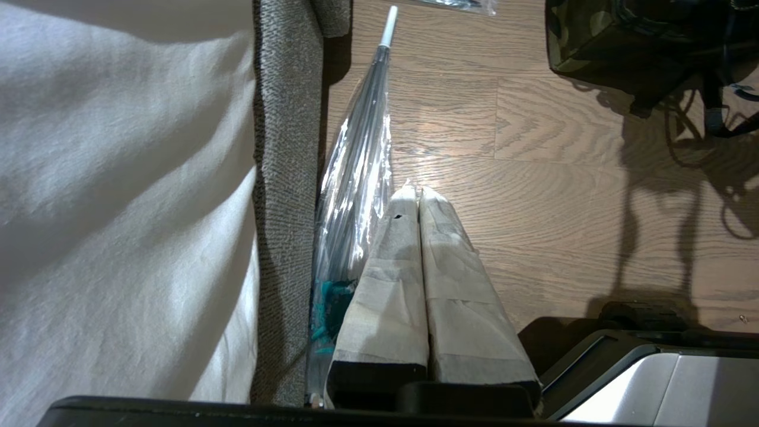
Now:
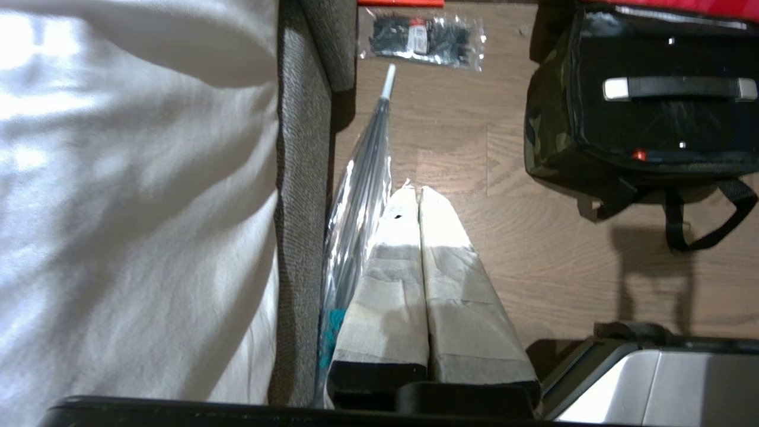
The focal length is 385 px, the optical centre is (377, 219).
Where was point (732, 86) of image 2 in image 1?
out of view
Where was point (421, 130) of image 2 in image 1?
[425, 83]
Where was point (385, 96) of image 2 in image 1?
[385, 44]
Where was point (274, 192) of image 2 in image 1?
[251, 169]
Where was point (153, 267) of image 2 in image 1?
[71, 304]
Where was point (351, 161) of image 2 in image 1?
[346, 119]
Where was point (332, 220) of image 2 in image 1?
[324, 185]
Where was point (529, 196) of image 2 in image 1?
[540, 161]
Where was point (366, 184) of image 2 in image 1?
[362, 143]
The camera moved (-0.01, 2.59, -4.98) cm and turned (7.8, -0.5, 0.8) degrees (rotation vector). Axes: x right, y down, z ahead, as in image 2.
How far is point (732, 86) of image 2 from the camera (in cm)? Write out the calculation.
Match in image 1: out of view, so can't triangulate
Estimated depth ~ 51.2 cm
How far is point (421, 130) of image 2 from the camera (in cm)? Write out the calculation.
Match in image 1: (425, 83)
Lens distortion: small
With the camera's turn undone = (425, 83) rotated by (-7.8, 0.5, -0.8) degrees = (425, 139)
Shift in y = 139 - 130 = 9 px, too small to triangulate
Estimated depth ~ 67.7 cm
